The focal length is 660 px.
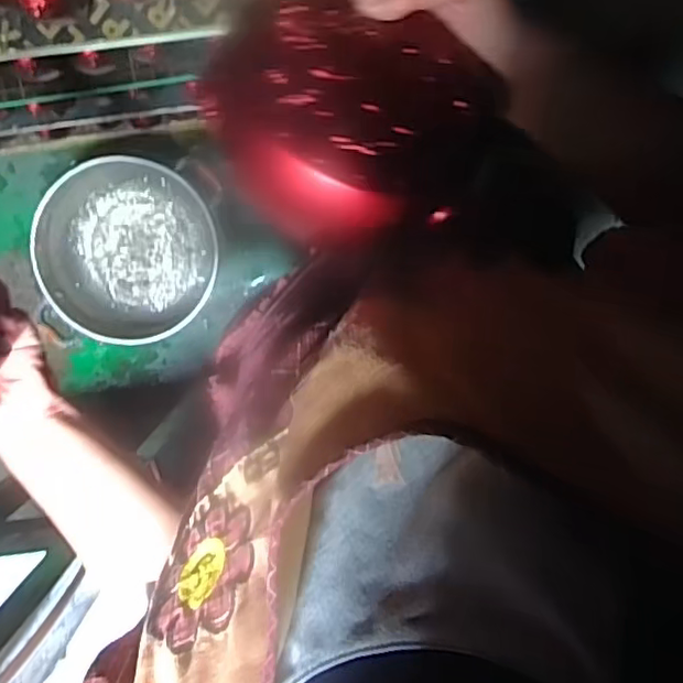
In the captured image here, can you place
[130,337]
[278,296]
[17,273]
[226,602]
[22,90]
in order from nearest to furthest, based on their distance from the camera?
[226,602]
[278,296]
[22,90]
[130,337]
[17,273]

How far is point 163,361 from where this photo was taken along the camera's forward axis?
1427 millimetres

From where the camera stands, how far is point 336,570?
0.243 metres

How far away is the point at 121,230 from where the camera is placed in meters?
1.280

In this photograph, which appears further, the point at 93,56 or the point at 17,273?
the point at 17,273

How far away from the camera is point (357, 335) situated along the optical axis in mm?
281

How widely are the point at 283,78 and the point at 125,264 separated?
108.1 centimetres

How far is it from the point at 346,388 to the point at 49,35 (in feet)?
2.252

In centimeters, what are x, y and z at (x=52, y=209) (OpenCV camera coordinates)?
(-53.4, -24.3, 121.6)

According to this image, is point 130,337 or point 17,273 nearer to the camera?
point 130,337

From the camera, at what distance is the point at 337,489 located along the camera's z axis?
0.272 meters

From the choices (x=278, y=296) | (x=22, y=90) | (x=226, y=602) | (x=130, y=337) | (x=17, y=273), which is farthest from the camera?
(x=17, y=273)

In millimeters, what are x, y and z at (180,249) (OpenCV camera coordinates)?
(-317, -181, 1293)

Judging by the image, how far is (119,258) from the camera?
129.1 centimetres

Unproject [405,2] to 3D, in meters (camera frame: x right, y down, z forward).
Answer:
(0.031, -0.165, 0.320)

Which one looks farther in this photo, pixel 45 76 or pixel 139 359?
pixel 139 359

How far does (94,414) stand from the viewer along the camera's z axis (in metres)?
1.483

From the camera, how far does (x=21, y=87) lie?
2.983 ft

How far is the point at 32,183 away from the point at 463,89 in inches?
49.49

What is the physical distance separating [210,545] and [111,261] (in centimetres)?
108.3

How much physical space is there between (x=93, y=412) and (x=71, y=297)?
0.361m

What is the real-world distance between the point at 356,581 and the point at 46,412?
0.344m

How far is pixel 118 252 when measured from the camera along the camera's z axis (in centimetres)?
128.8
